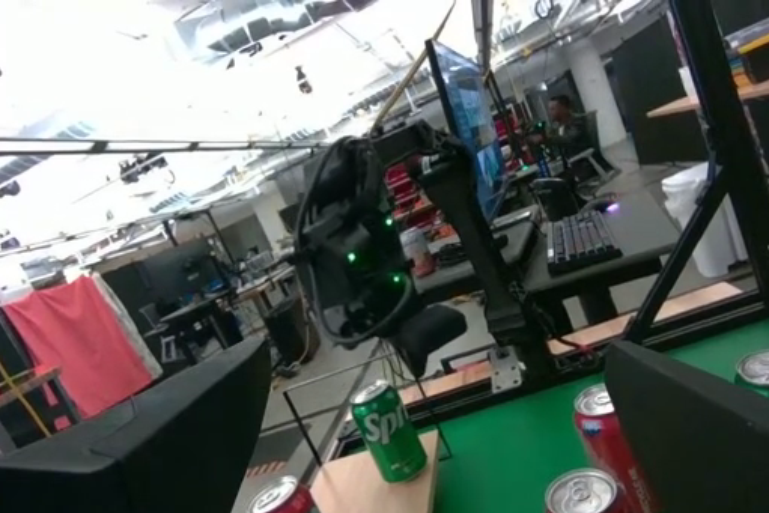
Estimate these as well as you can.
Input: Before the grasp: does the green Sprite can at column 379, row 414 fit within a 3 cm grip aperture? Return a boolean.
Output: false
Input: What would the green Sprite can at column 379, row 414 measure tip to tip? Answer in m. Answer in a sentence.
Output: Taking its longest dimension, the green Sprite can at column 379, row 414 measures about 0.130 m.
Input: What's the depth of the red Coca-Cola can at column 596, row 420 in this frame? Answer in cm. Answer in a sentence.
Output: The range from the camera to the red Coca-Cola can at column 596, row 420 is 45.9 cm.
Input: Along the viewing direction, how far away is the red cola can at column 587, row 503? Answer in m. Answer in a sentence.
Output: The red cola can at column 587, row 503 is at a depth of 0.359 m.
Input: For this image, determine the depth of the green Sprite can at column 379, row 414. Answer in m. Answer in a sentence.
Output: In this image, the depth of the green Sprite can at column 379, row 414 is roughly 0.618 m.
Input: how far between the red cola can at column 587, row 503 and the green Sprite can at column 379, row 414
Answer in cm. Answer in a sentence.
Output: From the red cola can at column 587, row 503 to the green Sprite can at column 379, row 414 it is 30.5 cm.
